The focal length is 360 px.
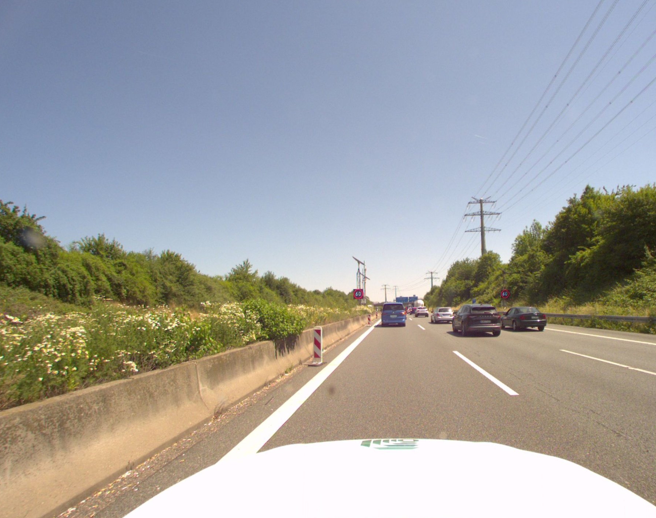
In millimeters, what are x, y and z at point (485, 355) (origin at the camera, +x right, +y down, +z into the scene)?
(4670, 2798, 9724)

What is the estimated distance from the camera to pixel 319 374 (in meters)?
7.99

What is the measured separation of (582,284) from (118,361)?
38.7m

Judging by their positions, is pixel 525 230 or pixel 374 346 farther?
pixel 525 230

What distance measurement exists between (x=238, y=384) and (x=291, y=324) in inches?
117

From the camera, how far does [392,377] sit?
23.9ft

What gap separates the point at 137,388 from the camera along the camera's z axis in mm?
4069

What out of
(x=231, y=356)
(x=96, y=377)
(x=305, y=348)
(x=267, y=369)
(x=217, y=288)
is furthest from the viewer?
(x=217, y=288)

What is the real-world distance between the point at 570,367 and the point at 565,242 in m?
36.5

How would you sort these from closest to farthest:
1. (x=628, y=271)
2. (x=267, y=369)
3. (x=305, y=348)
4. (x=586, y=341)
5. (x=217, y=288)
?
(x=267, y=369), (x=305, y=348), (x=586, y=341), (x=628, y=271), (x=217, y=288)

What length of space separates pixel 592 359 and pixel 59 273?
37.4m

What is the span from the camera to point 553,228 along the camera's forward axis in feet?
129

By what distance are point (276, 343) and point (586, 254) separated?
36105 mm

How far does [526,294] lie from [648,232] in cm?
1560

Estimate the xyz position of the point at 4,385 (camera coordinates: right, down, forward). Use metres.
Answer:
(-2.44, 0.99, 3.09)

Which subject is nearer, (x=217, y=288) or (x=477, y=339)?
(x=477, y=339)

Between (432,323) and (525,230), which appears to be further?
(525,230)

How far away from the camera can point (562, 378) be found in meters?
6.24

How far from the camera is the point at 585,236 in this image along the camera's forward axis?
115ft

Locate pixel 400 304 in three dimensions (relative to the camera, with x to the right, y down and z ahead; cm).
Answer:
(560, 343, 2635)

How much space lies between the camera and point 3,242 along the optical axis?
31.8 metres

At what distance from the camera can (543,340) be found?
514 inches

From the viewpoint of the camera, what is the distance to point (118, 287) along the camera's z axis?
40744mm
